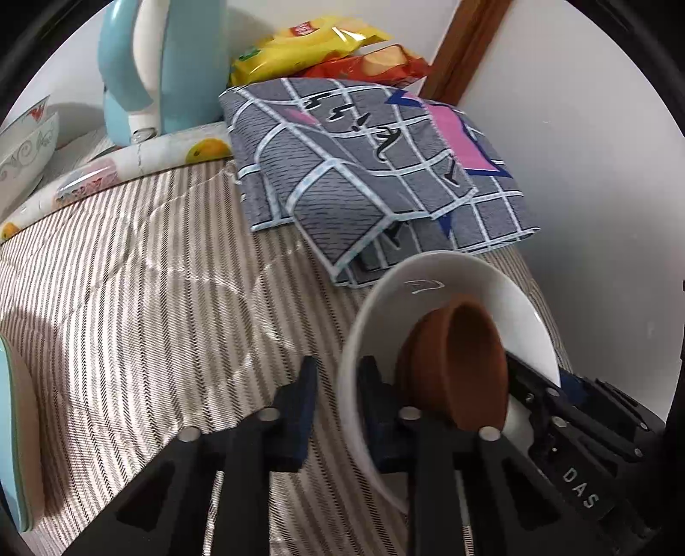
Say the depth of the brown clay bowl near <467, 364>. Reply in plain English. -> 121 millimeters from the camera.
Which is the closer of the two, the folded grey checked cloth near <364, 171> or pixel <247, 213>? Reply in plain English. -> The folded grey checked cloth near <364, 171> is in front.
Pixel <353, 225> and pixel <324, 79>: which is further from the camera? Reply in plain English. -> Pixel <324, 79> is farther.
Distance from camera: which is greater, pixel <171, 110> or pixel <254, 455>? Reply in plain English. -> I think pixel <171, 110>.
I'm trying to figure out if pixel <304, 81> or pixel <503, 196> is closer to the camera. Which? Reply in plain English. -> Should be pixel <304, 81>.
Calculate the distance from pixel <353, 225> to the brown clay bowl near <467, 364>. Reply in plain English. -> Around 89 millimeters, point to point.
